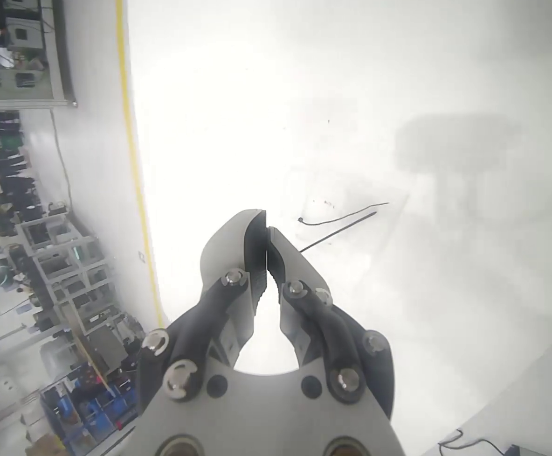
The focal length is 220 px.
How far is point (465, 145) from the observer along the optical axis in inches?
6.16

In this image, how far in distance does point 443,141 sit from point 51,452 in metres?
5.885

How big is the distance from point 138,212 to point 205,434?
240.7cm

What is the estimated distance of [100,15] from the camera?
147.0 centimetres

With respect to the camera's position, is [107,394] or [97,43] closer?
[97,43]

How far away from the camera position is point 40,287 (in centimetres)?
231.0

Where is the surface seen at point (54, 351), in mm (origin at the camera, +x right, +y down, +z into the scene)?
(-3412, 1901, 3016)

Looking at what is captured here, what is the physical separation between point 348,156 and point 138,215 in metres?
2.337

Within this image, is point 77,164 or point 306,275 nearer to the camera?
point 306,275

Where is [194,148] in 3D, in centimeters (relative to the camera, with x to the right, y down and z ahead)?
(-12.0, -11.6, 32.2)

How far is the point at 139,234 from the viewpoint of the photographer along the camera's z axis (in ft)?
7.194

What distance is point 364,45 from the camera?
6.76 inches

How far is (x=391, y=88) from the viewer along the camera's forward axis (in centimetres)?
17.1

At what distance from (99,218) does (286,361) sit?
346.7 cm

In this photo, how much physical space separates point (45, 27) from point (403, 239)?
10.791 ft

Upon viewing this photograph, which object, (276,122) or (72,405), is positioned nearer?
(276,122)

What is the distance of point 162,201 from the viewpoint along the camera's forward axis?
0.416 metres

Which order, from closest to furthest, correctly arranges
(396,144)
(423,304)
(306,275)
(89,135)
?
1. (306,275)
2. (396,144)
3. (423,304)
4. (89,135)

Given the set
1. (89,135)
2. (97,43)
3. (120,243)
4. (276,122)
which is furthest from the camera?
(120,243)

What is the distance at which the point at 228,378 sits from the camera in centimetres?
5.8

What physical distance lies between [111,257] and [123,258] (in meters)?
0.579

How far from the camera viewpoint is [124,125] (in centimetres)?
171.5

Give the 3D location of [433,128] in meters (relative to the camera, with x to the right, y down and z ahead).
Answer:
(0.116, -0.073, 0.164)
